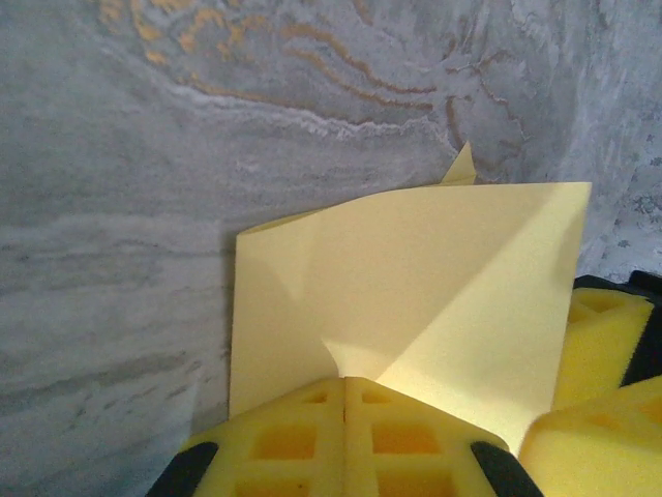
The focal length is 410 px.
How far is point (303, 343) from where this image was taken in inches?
3.03

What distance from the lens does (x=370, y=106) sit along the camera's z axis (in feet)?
0.232

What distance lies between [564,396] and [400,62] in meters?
0.107

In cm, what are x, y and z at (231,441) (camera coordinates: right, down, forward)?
(-1.7, 3.1, 6.5)

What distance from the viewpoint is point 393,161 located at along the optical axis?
0.082 m

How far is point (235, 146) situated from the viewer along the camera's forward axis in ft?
0.173

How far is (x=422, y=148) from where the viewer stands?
8.9 cm

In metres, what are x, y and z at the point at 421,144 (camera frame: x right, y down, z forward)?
(0.018, -0.023, 0.088)

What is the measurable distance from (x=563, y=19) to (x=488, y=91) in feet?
0.170

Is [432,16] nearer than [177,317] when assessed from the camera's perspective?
No

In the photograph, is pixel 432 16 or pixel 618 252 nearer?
pixel 432 16

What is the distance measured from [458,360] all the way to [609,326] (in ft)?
0.158

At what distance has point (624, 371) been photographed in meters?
0.125

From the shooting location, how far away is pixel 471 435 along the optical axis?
0.214ft

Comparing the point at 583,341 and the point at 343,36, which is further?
the point at 583,341

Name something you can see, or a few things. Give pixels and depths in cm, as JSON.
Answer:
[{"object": "paper", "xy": [414, 274], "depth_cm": 9.6}]

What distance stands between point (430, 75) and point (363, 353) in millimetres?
61

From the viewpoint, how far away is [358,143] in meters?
0.072
